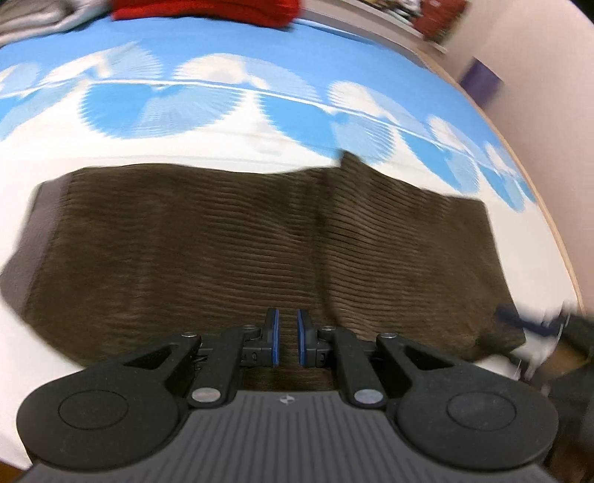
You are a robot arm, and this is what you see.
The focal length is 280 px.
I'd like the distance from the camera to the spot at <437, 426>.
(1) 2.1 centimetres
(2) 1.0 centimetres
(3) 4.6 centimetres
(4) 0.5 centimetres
3
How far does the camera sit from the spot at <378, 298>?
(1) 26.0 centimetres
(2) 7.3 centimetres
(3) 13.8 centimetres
1
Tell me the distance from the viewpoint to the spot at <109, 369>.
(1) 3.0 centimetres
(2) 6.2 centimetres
2
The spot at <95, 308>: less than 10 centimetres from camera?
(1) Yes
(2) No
2
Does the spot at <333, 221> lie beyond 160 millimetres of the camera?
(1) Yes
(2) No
1
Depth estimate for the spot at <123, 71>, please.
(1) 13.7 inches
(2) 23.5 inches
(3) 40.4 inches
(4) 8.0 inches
1
